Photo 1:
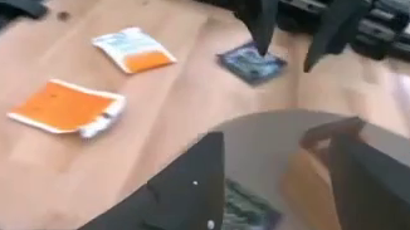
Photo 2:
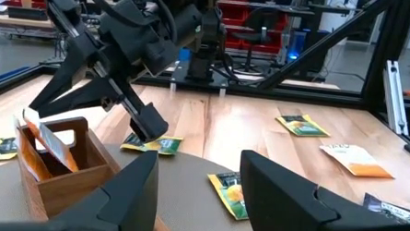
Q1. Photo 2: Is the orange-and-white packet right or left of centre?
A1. left

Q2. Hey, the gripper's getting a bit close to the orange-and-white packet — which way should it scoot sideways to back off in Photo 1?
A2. right

